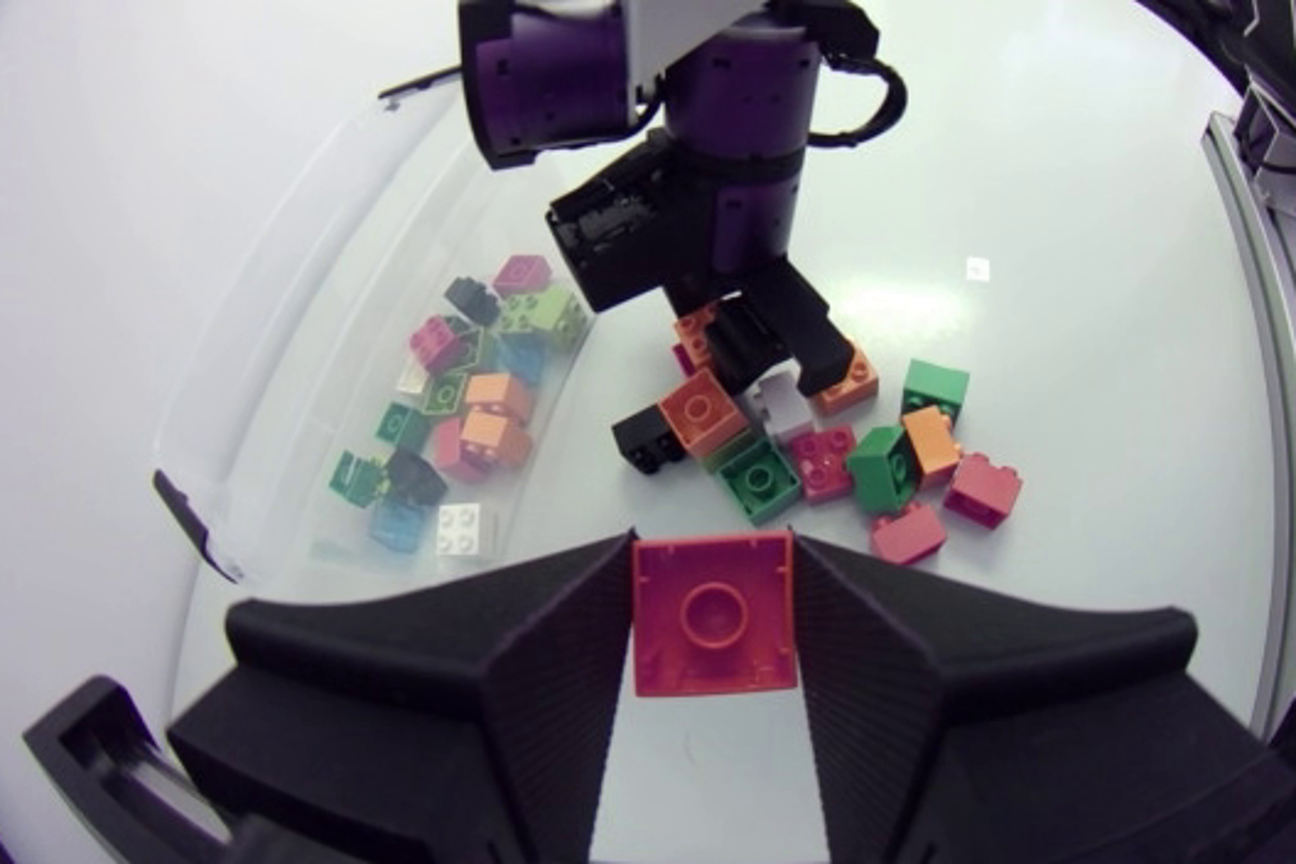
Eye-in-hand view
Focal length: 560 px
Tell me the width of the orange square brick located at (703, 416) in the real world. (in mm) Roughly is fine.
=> Approximately 32 mm.
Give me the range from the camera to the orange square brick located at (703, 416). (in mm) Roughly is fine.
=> Depth: 281 mm.
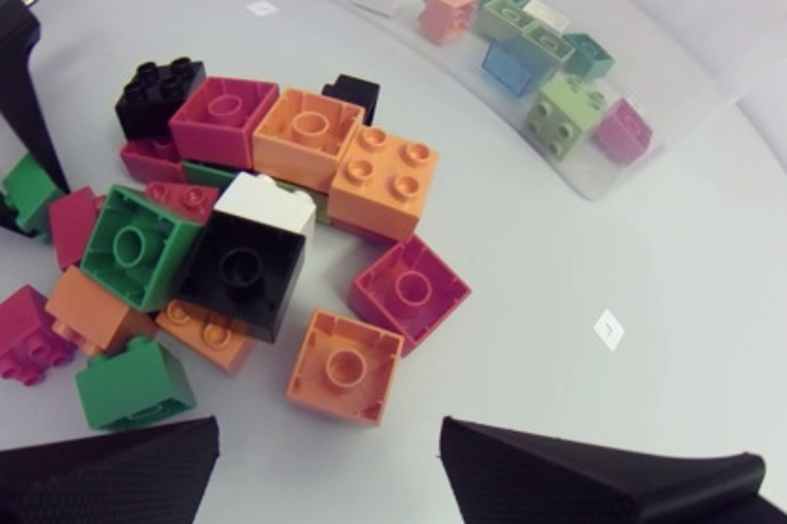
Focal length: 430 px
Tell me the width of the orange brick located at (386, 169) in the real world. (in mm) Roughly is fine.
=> Approximately 30 mm.
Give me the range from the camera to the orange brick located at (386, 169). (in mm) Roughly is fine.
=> Depth: 140 mm.
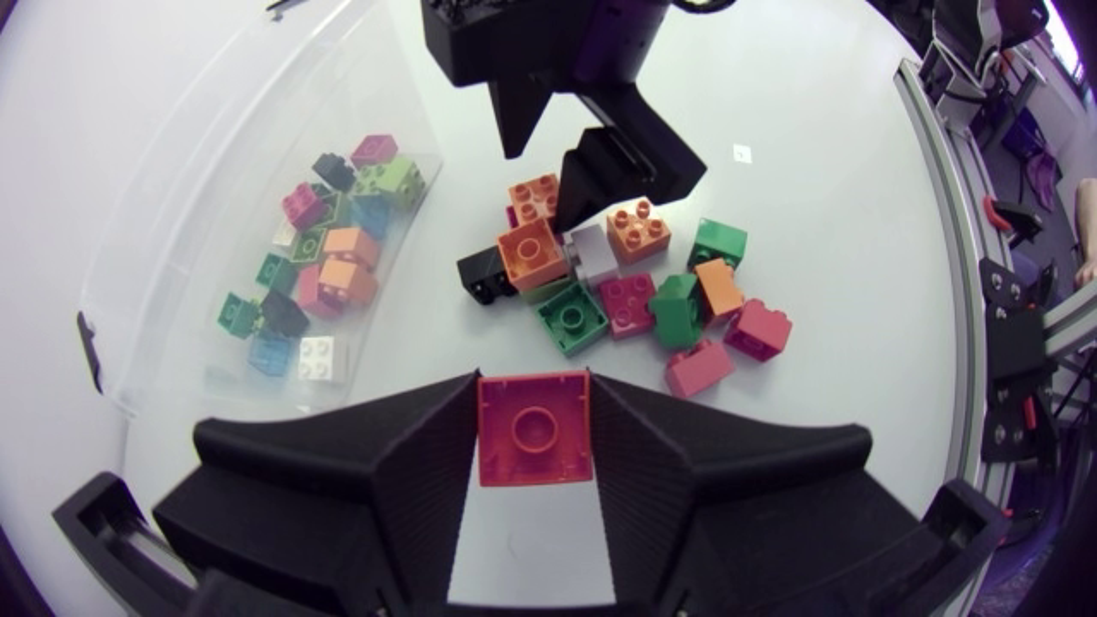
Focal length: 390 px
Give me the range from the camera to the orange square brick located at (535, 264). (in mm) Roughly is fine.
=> Depth: 217 mm.
